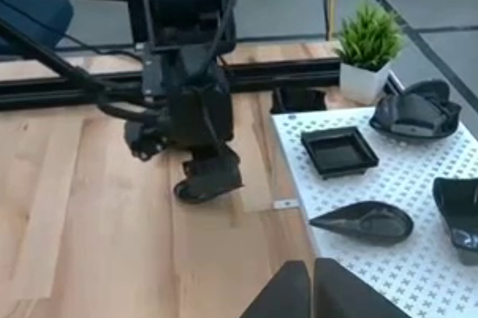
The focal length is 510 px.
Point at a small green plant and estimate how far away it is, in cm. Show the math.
Pixel: (371, 40)
Endpoints: (342, 25), (398, 53)
Span in the image = sqrt((398 - 342)**2 + (53 - 25)**2) = 63 px
Physical span ~ 9.9 cm
Depth = focal length * physical span / span in the image = 510 * 9.9 / 63 = 80.1 cm
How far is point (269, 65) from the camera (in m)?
0.941
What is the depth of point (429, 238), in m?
0.453
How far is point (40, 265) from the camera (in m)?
0.605
